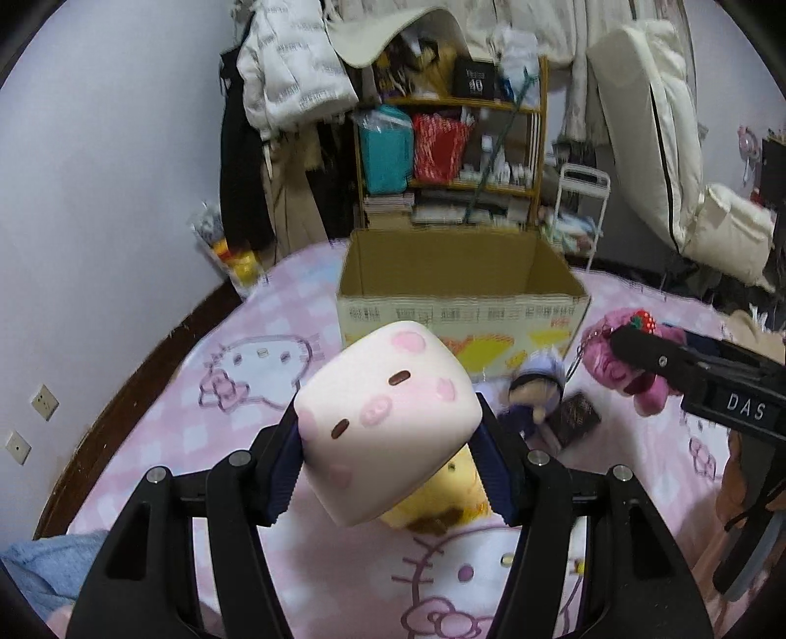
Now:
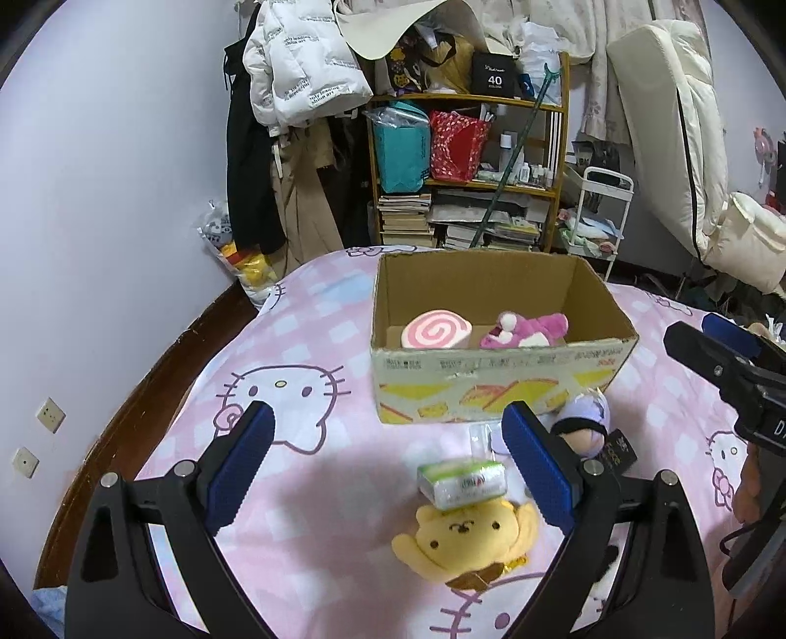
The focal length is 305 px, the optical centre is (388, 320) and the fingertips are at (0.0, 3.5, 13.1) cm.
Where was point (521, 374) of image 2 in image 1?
[475, 330]
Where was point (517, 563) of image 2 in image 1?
[475, 511]
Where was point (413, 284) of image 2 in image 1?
[383, 257]
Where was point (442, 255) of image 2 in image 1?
[411, 233]
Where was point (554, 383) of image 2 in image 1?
[509, 341]
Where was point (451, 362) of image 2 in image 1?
[406, 311]
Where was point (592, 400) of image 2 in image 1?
[547, 354]
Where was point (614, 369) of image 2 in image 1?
[570, 332]
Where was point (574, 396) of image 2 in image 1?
[530, 355]
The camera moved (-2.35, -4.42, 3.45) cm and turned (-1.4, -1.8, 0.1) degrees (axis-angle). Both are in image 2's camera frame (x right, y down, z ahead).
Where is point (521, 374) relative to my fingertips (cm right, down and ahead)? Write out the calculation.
Match in image 1: (475, 330)
Lens distortion: too large to triangulate
Depth by eye ≈ 22.9 cm
Right of the camera ≈ 10.9 cm
Down from the camera ≈ 4.4 cm
Offset = (right, down, depth) − fingertips = (10.9, 4.4, 22.9) − (0.0, 3.5, 13.1) = (10.9, 0.9, 9.8) cm
If I closed now, would that point be between the fingertips? no
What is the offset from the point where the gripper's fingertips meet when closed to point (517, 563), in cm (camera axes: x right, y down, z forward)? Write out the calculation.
Match in image 1: (475, 511)
Lens distortion: too large to triangulate
Depth by eye ≈ 16.7 cm
Right of the camera ≈ 10.2 cm
Down from the camera ≈ 19.3 cm
Offset = (right, down, depth) − fingertips = (10.2, 19.3, 16.7) − (0.0, 3.5, 13.1) = (10.2, 15.8, 3.6) cm
If I closed now, would that point be between the fingertips? no
